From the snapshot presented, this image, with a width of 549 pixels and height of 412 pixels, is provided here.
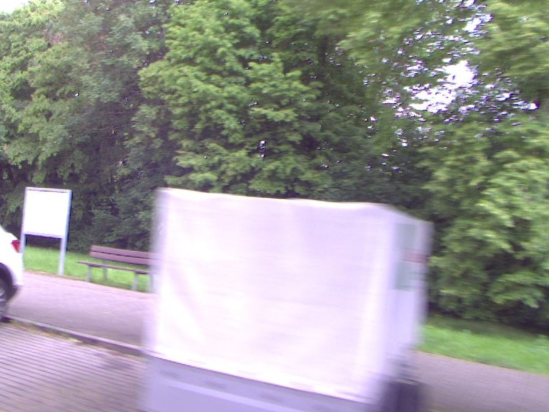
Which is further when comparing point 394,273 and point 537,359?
point 537,359

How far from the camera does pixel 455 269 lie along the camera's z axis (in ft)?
42.4

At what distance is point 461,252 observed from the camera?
12.9 m

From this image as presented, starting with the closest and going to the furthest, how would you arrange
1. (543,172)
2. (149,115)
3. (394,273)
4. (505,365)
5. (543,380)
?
1. (394,273)
2. (543,380)
3. (505,365)
4. (543,172)
5. (149,115)

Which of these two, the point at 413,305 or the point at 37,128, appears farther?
the point at 37,128

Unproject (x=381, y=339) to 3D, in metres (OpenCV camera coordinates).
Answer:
(0.50, 0.62, 2.95)

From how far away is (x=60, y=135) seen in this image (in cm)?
2581

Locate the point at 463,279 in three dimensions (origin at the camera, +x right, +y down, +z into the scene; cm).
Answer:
(378, 146, 1297)

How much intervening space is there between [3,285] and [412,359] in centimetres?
486

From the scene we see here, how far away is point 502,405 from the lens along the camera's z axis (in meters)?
6.14

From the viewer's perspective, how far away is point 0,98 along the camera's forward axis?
101ft

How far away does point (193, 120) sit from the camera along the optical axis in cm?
1958

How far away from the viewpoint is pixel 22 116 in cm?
3095

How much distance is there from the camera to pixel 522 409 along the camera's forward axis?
20.0 feet

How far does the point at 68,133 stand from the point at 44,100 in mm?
5786

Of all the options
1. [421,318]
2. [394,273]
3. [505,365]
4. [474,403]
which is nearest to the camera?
[394,273]

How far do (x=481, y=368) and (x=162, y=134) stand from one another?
16849 mm

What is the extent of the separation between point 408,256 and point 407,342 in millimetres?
560

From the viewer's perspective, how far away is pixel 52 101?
31.8m

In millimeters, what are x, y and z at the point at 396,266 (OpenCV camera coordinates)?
(626, 310, 3300)

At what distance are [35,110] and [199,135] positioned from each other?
14370 mm

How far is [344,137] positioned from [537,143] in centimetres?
858

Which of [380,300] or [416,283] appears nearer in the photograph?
[380,300]
